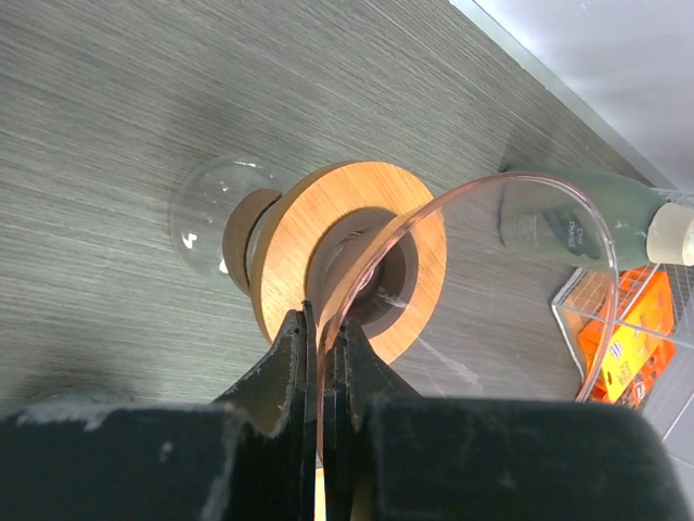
Give me the range from the camera to the spot at (561, 300). ~176 mm
Give me the range from the camera to the spot at (91, 107). ~257 mm
Give me the range from the camera to the spot at (445, 483). ~31 mm
Give me the range from the camera to the spot at (564, 91). ~488 mm
Give me the range from the camera to the spot at (311, 218). ~185 mm
Give me the range from the camera to the spot at (258, 61). ~304 mm
Estimate the distance between the camera and the spot at (98, 277). ~280 mm
Please estimate how far the spot at (91, 107) lies from the spot at (311, 218). ~164 mm
